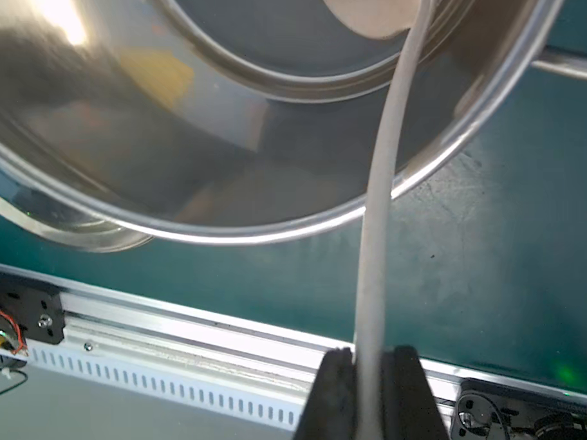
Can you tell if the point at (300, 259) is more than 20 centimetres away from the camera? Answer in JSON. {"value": true}
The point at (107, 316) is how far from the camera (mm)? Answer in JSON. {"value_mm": 502}
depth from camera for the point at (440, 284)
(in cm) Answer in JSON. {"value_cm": 36.5}
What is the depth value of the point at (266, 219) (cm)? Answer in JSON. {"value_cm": 18.1}
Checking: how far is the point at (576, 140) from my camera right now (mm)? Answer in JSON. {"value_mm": 275}
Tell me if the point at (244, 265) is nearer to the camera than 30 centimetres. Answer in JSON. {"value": false}
